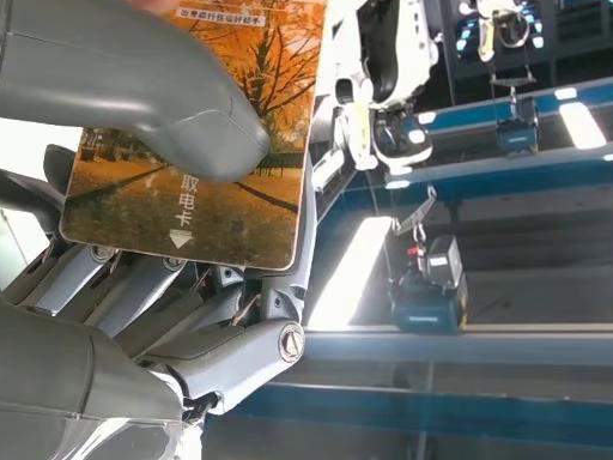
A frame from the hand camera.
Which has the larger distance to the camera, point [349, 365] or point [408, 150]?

point [349, 365]

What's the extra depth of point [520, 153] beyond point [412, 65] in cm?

235cm

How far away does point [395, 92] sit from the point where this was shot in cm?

189cm

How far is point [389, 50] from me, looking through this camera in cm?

180cm

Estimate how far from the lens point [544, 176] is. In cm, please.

402cm

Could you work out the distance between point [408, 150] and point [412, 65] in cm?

34cm

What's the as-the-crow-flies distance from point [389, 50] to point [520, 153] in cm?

279cm

